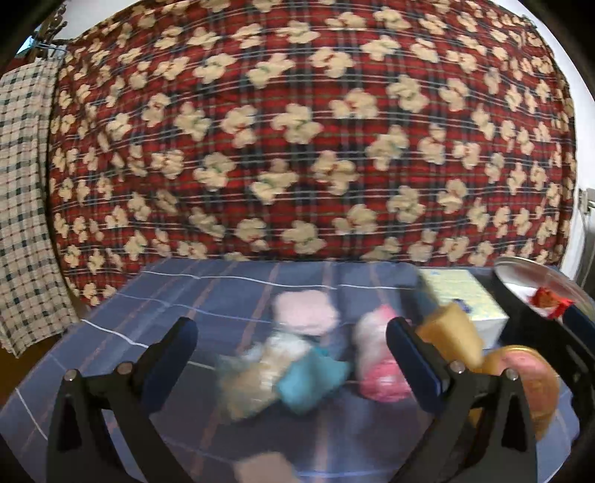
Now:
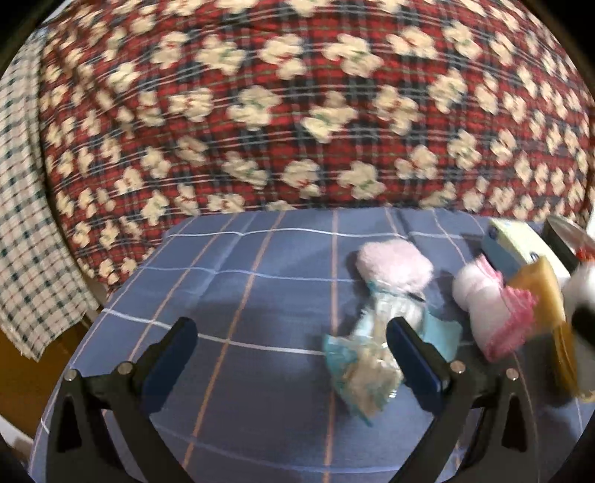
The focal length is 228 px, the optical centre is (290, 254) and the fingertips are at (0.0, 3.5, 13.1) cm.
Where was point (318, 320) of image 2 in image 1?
[228, 347]
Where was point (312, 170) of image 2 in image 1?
[259, 227]
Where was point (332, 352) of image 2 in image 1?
[219, 368]
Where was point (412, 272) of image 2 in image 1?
[312, 318]
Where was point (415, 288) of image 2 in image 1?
[317, 331]
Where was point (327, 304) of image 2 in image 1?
[239, 336]
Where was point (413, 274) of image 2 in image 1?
[313, 319]
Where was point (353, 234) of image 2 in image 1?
[285, 284]
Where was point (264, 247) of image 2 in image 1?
[208, 289]
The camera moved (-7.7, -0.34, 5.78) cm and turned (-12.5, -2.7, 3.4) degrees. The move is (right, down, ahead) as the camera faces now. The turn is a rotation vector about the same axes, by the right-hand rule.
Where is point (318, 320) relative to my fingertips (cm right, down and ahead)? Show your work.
Same point in image 1: (228, 347)
Lens distortion: too large to triangulate
Depth by eye ≈ 19.5 cm
Right of the camera ≈ 2.4 cm
Down from the camera ≈ 5.9 cm
Offset = (right, down, depth) - fingertips = (2.4, 5.9, 19.5) - (0.0, 3.5, 13.1) = (2.4, 2.4, 6.4) cm
If I closed now, would that point be between the fingertips? no
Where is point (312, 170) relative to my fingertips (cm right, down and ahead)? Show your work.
Same point in image 1: (259, 227)
Lens distortion: small
Without the rotation = (259, 227) rotated by (12.5, 2.7, -3.4) degrees = (265, 176)
Disparity in x = 265 - 312 = -47 px
Pixels from centre = 265 - 290 = -25 px
Depth = (focal length * move right - pixels from centre * move ahead) / disparity = (228 * (-7.7) - (-25) * 5.78) / (-47) = (-1755.6 - (-144.5)) / (-47) = -1611.1 / (-47) = 34.3 cm
Right of the camera ≈ 3.4 cm
Down from the camera ≈ -13.3 cm
Offset = (right, down, depth) - fingertips = (3.4, -13.3, 34.3) - (0.0, 3.5, 13.1) = (3.4, -16.8, 21.2) cm
If I closed now, would that point be between the fingertips? no
